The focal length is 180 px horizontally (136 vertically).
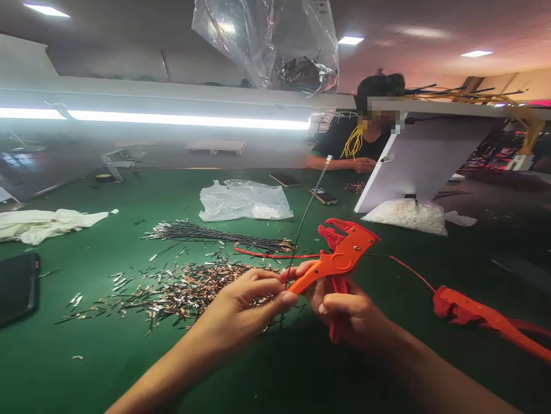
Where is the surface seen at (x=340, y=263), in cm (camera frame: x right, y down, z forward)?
(7.7, 9.0, 21.4)

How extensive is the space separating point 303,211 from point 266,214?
0.126 meters

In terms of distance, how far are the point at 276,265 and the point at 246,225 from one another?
17.0 cm

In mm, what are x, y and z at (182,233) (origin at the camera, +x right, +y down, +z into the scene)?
(-215, 81, 431)

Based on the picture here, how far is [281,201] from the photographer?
58.5 centimetres

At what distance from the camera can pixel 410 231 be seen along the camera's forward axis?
0.488 meters

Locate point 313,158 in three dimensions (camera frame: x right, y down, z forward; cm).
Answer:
(20.3, -34.1, 95.3)

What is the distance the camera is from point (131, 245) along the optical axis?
1.311 ft

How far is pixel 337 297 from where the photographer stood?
0.194 meters

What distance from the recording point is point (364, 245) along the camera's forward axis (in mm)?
217

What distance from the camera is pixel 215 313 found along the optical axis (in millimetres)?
160

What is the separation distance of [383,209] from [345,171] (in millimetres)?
501

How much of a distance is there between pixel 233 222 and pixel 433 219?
0.512 m

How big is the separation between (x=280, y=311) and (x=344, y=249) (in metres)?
0.111

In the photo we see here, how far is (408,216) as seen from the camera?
1.462 ft

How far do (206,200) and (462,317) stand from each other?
59.2 cm

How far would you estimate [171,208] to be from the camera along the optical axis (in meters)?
0.548

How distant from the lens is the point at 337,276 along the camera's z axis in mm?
213
